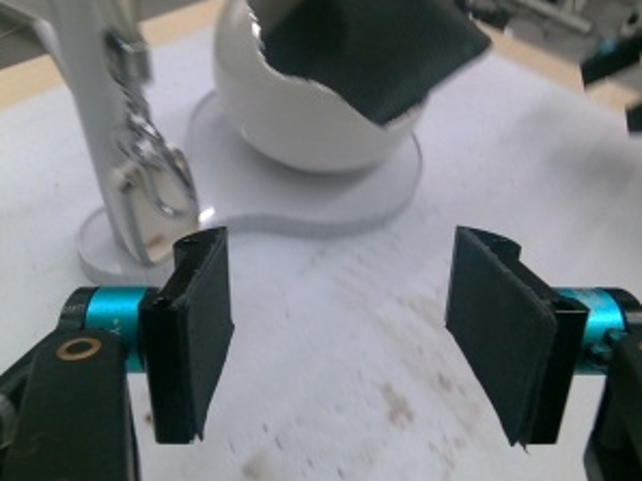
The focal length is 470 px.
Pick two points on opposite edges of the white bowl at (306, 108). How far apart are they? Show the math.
Physical span: about 11.5 cm
Edge pixels: (214, 51), (380, 160)
Span in the image = sqrt((380 - 214)^2 + (160 - 51)^2) = 199 px
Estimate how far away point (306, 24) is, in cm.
26.0
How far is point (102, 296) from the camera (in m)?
0.084
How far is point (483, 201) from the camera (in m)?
0.338
